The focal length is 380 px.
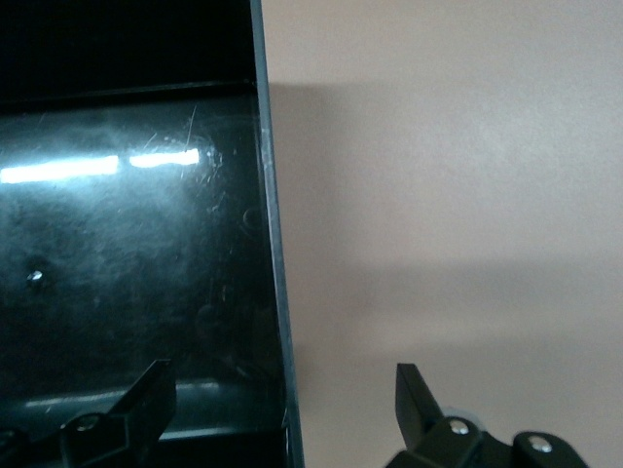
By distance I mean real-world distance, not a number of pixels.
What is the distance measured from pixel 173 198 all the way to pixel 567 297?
0.865 ft

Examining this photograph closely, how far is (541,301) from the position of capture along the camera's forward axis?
9.71 inches

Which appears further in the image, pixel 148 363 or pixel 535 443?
pixel 148 363

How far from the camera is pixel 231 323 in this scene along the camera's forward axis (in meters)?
0.24

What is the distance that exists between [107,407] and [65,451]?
0.17 m

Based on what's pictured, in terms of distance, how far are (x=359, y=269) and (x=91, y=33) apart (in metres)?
0.19

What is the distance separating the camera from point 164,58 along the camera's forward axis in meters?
0.19

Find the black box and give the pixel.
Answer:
(273, 244)

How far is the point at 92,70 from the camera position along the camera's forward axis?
201 millimetres

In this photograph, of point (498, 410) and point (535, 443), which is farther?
point (498, 410)

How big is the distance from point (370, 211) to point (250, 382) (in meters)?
0.13

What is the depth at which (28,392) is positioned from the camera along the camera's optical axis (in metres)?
0.24

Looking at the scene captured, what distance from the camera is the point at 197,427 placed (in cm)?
24.2

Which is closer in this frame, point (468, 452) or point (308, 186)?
point (468, 452)

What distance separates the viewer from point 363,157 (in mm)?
240

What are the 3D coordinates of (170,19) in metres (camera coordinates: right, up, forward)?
(-0.060, 0.091, 0.158)

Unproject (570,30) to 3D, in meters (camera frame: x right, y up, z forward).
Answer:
(0.165, 0.132, 0.240)

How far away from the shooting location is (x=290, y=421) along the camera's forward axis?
14.1cm
